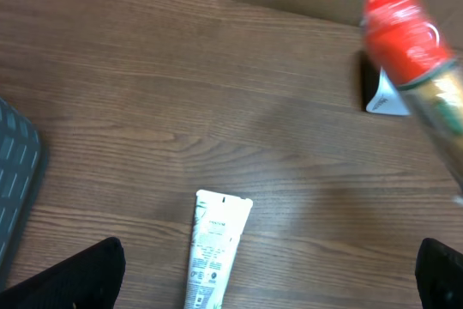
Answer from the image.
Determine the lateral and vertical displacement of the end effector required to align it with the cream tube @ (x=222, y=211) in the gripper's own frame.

left 59 mm; down 157 mm

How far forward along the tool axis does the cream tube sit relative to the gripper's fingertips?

about 228 mm

